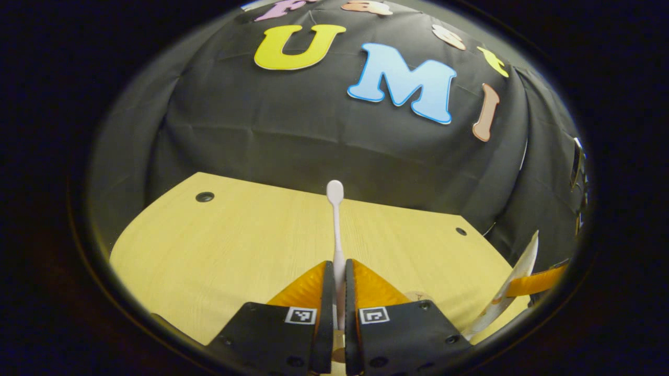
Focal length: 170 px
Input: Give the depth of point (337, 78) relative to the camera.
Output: ~46.2 cm
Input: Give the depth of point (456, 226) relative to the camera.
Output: ~56.3 cm
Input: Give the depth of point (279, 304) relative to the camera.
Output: ~7.1 cm
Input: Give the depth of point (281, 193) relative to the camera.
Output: ~55.8 cm
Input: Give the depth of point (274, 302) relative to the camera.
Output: ~7.2 cm
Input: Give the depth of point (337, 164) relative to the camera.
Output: ~58.4 cm
